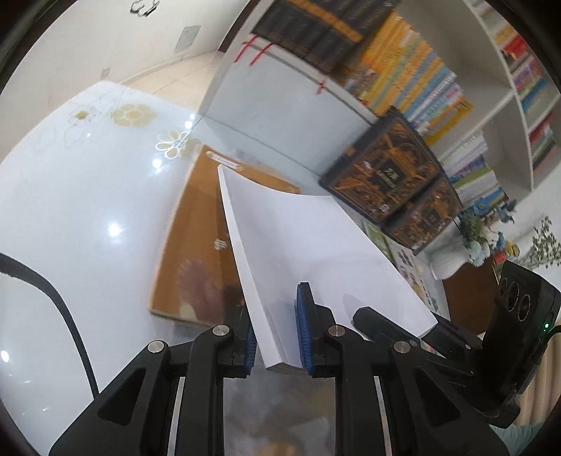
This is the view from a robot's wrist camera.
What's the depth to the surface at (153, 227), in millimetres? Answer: 209 millimetres
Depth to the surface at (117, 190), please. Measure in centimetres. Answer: 20.0 centimetres
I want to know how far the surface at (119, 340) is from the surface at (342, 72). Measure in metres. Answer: 0.523 metres
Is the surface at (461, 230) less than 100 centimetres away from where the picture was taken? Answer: yep
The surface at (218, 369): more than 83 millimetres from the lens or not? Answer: nope
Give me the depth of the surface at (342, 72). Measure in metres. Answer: 0.322 metres
